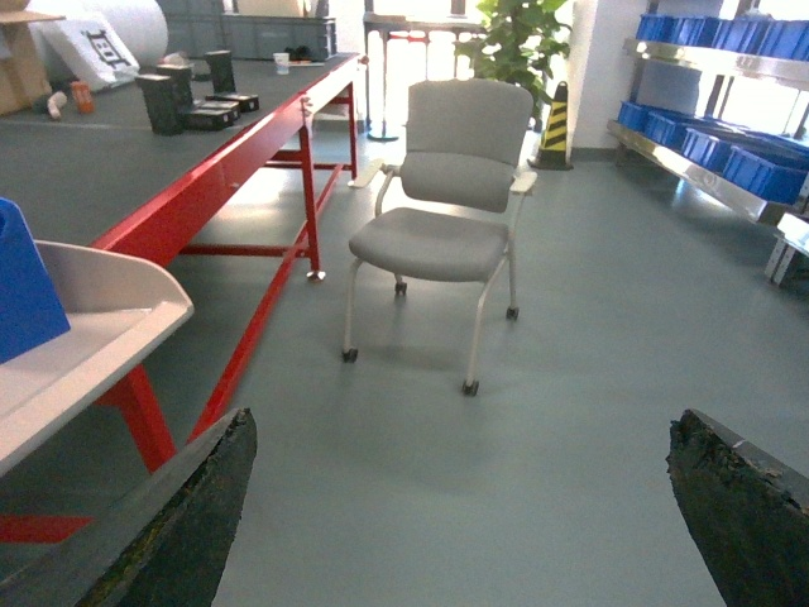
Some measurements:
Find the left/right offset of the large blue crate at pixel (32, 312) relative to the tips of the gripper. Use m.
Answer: Left: 0.233 m
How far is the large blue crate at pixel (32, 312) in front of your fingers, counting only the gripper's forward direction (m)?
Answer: 0.172 m
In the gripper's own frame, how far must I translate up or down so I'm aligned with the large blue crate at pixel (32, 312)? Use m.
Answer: Down: 0.074 m
